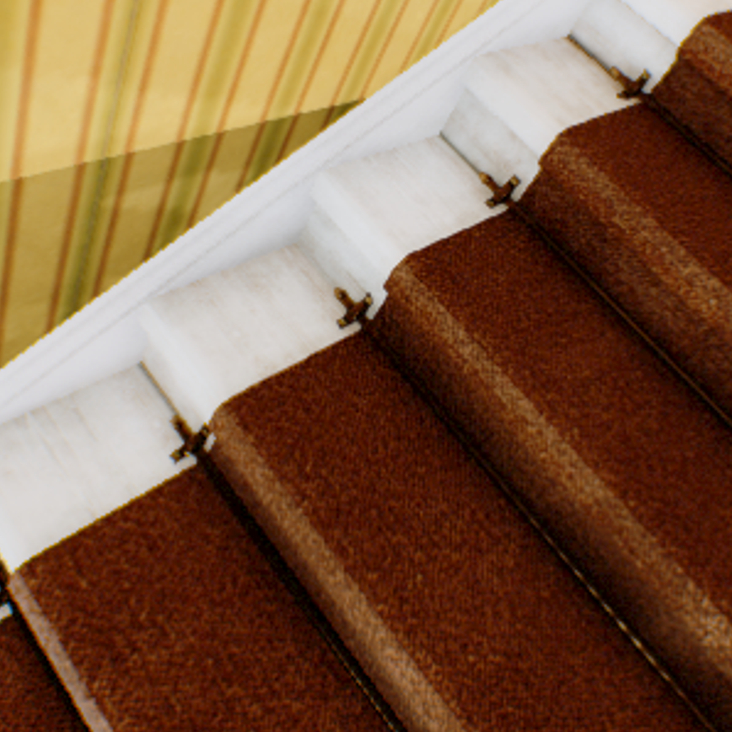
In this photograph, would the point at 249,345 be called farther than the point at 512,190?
No

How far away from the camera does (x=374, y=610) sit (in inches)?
52.3

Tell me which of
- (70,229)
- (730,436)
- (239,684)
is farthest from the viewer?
(730,436)

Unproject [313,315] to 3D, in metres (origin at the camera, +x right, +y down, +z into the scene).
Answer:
(-0.11, -0.11, 1.62)

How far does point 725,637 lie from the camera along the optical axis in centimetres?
128

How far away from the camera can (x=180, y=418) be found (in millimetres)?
1617

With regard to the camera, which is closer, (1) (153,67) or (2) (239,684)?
(1) (153,67)

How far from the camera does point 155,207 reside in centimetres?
128

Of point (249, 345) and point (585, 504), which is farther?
point (249, 345)

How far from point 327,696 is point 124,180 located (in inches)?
36.7

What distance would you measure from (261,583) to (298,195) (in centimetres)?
73

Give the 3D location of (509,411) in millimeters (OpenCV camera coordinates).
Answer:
(256, 70, 1405)

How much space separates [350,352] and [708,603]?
76 cm

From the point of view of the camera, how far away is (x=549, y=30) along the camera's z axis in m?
1.68

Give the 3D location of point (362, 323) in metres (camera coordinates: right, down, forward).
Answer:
(-0.01, -0.10, 1.62)

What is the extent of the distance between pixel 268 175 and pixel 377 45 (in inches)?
12.2

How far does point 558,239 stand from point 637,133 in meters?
0.28

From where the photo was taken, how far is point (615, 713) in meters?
1.38

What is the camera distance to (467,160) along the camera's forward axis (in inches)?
67.8

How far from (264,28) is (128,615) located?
3.20 feet

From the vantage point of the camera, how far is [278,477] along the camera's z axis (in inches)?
54.6

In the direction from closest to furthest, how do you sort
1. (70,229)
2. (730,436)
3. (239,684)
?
(70,229) → (239,684) → (730,436)

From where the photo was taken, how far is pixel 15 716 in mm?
1495
